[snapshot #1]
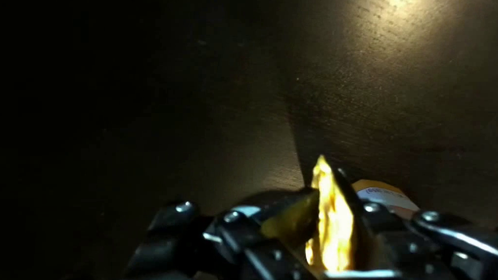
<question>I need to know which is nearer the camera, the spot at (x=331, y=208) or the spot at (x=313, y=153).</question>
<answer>The spot at (x=331, y=208)</answer>
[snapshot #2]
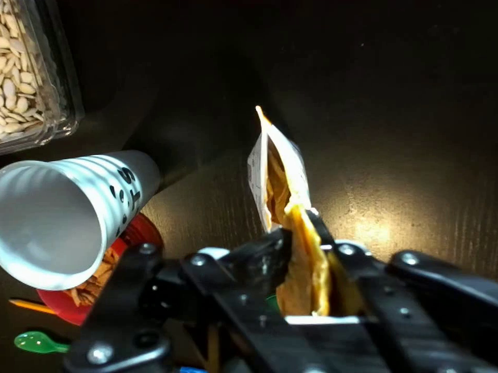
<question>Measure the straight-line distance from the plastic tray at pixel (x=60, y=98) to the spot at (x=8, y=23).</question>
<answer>Around 0.085 m</answer>
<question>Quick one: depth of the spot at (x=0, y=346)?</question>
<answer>Around 0.519 m</answer>
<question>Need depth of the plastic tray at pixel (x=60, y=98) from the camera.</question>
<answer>Around 0.387 m</answer>
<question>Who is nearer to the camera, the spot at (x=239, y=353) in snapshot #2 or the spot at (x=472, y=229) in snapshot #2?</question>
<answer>The spot at (x=239, y=353) in snapshot #2</answer>
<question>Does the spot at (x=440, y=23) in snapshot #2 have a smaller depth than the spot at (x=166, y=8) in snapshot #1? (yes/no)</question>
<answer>No</answer>
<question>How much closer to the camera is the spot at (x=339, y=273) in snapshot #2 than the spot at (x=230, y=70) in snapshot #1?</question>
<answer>0.155 m</answer>
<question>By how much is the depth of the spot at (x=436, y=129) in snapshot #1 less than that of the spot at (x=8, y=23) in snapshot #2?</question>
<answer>0.058 m</answer>
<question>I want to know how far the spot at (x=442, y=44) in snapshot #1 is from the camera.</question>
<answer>Around 0.278 m</answer>
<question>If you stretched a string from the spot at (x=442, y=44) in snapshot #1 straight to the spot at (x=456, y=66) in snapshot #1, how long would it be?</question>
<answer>Around 0.023 m</answer>
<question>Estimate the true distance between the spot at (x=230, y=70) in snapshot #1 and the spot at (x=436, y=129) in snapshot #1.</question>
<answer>Around 0.183 m</answer>
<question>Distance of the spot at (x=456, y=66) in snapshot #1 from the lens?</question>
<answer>Around 0.285 m</answer>
